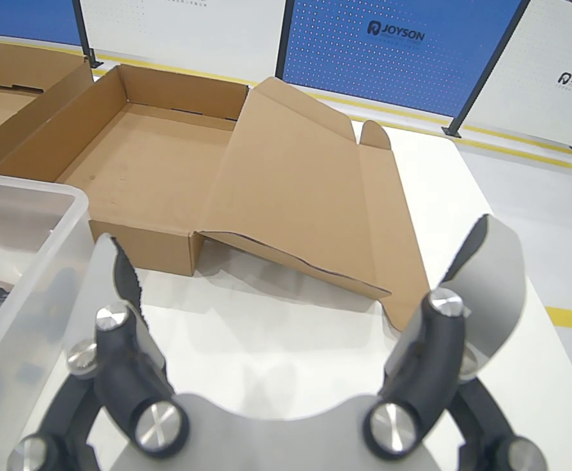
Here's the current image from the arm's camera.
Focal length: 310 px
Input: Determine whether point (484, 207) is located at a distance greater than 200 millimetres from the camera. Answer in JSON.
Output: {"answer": true}
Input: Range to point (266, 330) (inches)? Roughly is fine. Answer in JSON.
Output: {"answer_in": 12}
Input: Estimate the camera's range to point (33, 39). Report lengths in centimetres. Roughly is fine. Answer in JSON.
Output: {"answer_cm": 220}
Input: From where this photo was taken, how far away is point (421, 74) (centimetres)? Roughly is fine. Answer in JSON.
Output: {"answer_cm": 221}
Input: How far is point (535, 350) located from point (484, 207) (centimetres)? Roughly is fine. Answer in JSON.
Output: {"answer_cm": 23}
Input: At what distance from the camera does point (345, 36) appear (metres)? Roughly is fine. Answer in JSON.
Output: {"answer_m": 2.08}
